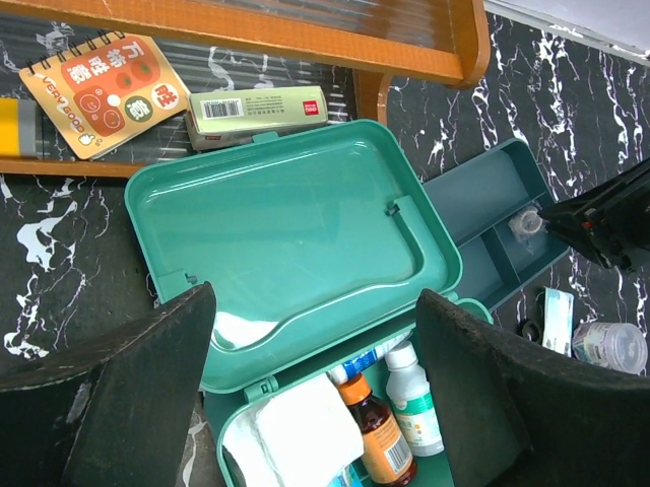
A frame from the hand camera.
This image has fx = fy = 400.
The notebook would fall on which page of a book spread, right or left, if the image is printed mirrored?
right
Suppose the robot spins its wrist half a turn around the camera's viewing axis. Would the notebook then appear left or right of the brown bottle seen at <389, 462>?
right
